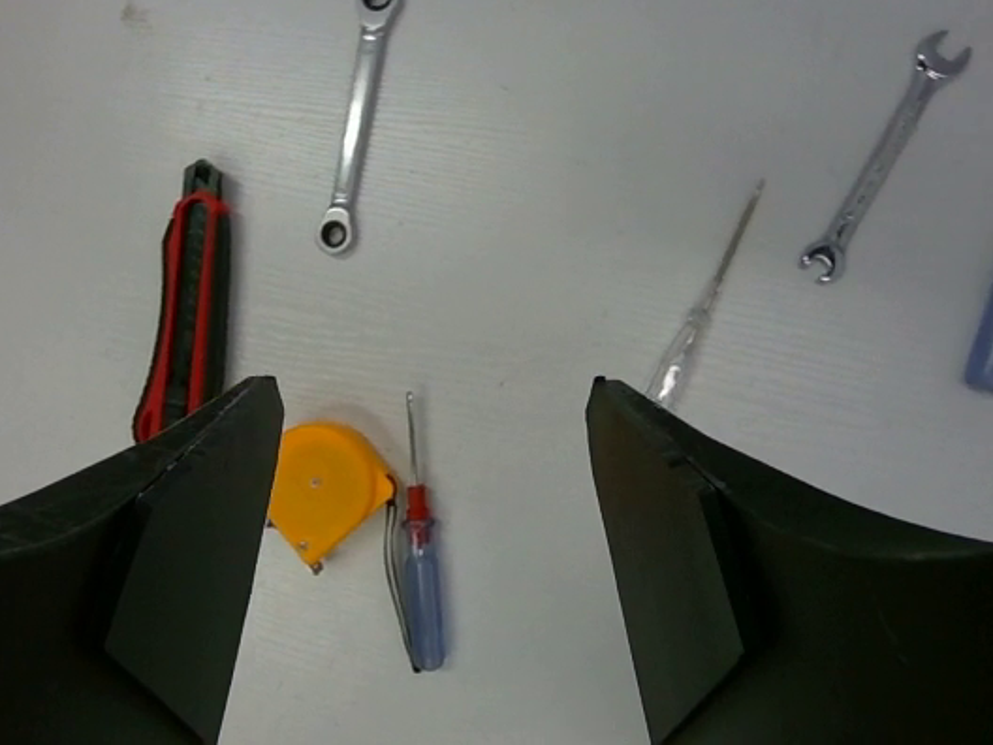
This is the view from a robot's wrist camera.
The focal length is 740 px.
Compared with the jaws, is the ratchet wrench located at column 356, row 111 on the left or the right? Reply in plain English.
The ratchet wrench located at column 356, row 111? left.
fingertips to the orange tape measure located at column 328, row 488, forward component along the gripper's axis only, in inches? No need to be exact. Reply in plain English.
About 3 inches along the axis.
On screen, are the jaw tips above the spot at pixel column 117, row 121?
No.
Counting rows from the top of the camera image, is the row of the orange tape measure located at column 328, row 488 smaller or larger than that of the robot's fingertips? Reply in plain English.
The row number is larger for the orange tape measure located at column 328, row 488.
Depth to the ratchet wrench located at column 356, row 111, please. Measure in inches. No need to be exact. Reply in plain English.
The camera is 14 inches from the ratchet wrench located at column 356, row 111.
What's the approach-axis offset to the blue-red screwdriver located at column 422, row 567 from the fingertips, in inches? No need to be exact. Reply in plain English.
That'd be 2 inches.
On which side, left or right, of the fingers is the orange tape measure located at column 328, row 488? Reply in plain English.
Left, that's it.
